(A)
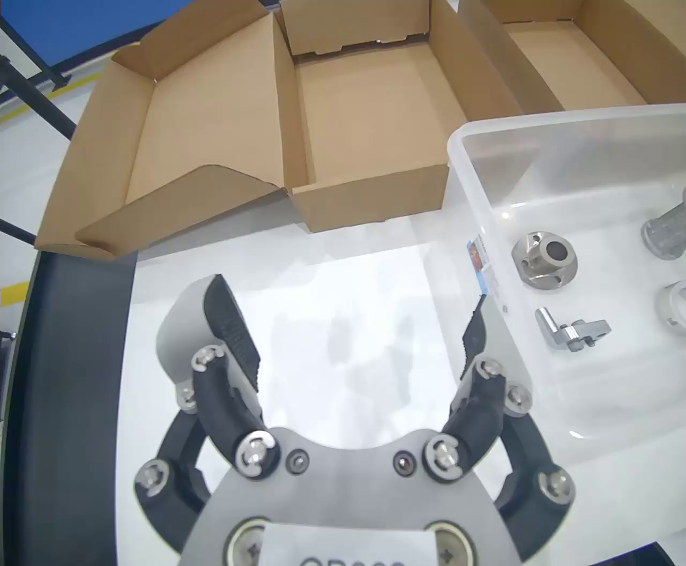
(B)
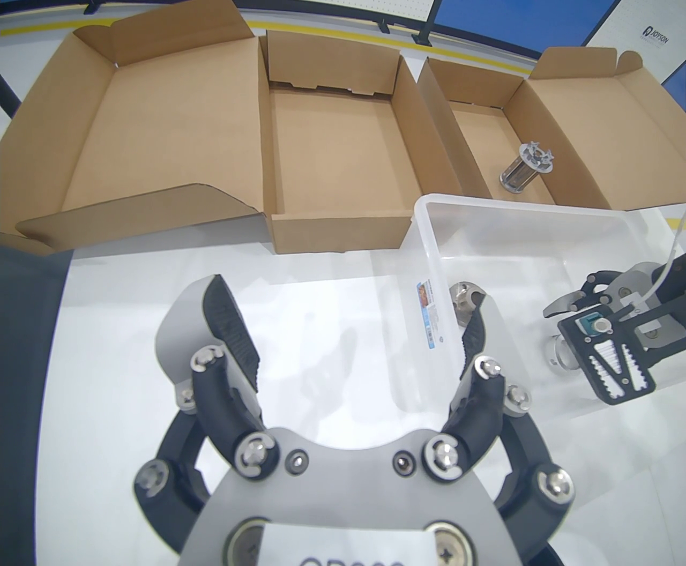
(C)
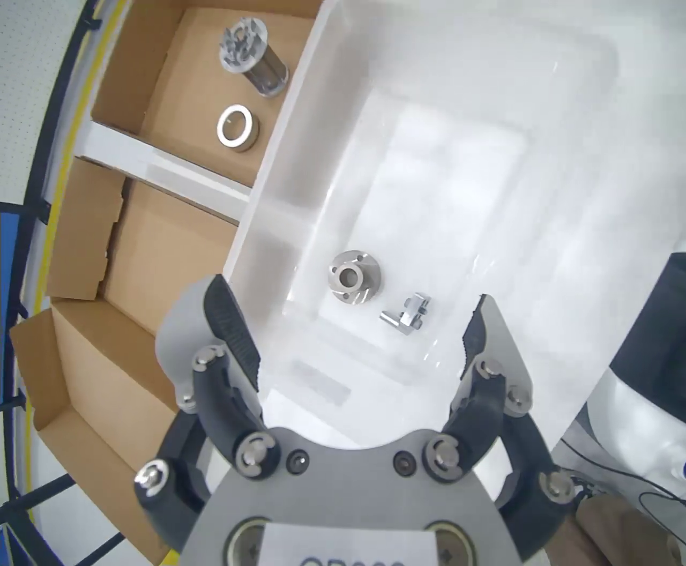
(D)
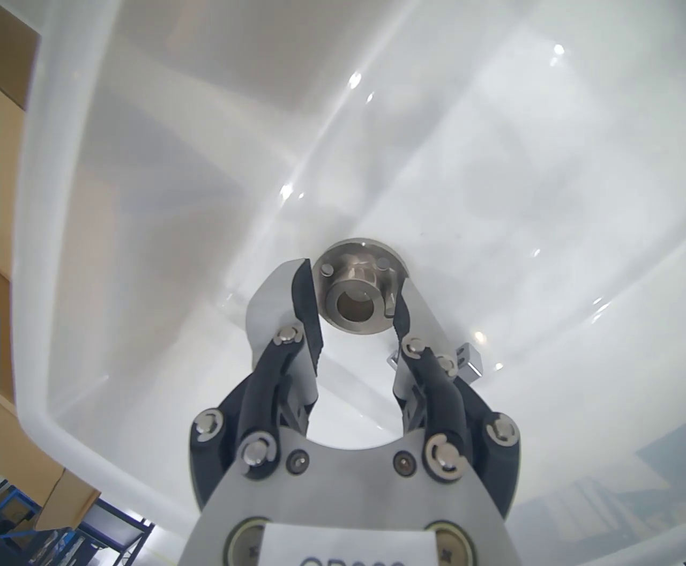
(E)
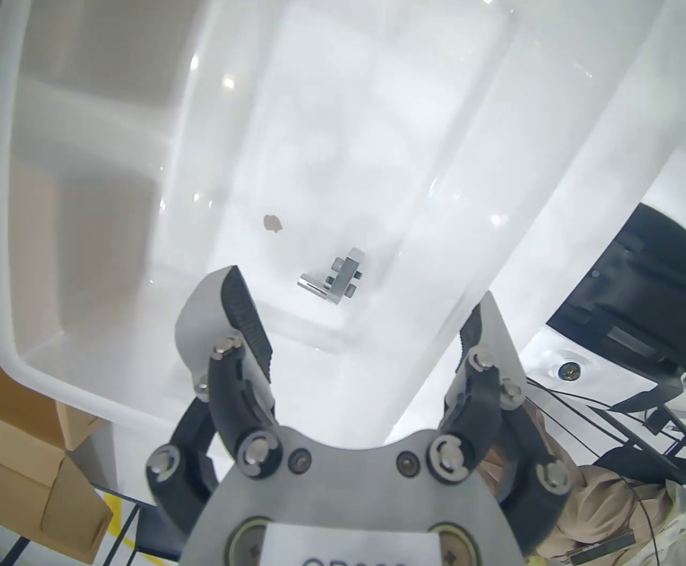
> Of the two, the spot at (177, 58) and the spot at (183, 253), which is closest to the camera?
the spot at (177, 58)
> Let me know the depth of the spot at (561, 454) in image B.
0.258m
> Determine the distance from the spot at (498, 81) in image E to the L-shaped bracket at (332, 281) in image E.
0.163m
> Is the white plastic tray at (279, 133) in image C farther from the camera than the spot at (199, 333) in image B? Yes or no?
yes
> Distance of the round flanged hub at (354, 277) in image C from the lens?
0.256m
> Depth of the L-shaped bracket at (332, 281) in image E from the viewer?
0.192m
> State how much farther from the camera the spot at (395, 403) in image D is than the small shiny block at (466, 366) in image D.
0.043m
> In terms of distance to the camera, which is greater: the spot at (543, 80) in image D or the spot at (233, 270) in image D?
the spot at (233, 270) in image D
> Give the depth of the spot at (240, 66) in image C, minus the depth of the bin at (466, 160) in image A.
0.074m
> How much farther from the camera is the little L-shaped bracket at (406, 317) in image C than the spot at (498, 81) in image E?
0.096m
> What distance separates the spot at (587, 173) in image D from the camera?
0.103m
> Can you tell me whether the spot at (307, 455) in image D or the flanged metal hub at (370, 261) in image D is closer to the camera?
the spot at (307, 455) in image D
